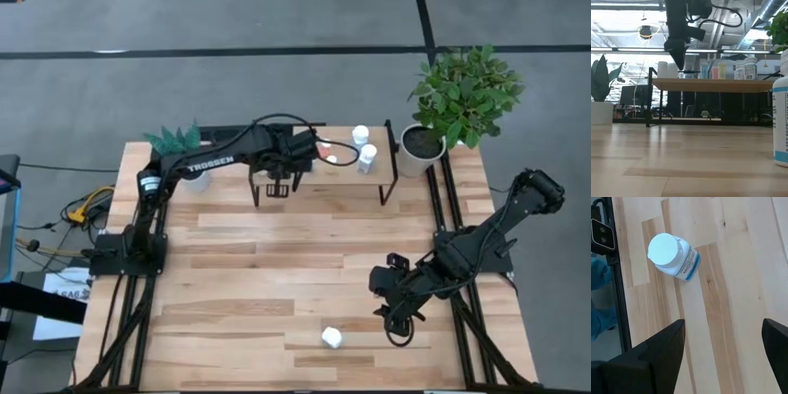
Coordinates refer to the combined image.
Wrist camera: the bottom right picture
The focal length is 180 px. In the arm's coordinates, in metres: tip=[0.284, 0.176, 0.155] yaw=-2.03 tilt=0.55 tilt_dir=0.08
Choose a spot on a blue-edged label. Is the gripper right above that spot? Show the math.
Blue-edged label: pixel (690, 264)
Where the gripper would land: (748, 321)
Error right in the image ≈ -0.076 m
Error up in the image ≈ 0.079 m
Image right, in the arm's axes = (cos(yaw), sin(yaw)) = (cos(-2.03), sin(-2.03)) = (-0.443, -0.896)
Image up, in the arm's axes = (-sin(yaw), cos(yaw)) = (0.896, -0.443)
Move = error right * image right + error up * image up = -0.076 * (-0.443, -0.896) + 0.079 * (0.896, -0.443) = (0.104, 0.033) m
Target = tip + move = (0.284, 0.176) + (0.104, 0.033) = (0.388, 0.209) m
Length of the move = sqrt(0.104^2 + 0.033^2) = 0.109 m
Lined up (within 0.02 m)? 0.109 >= 0.02, so no
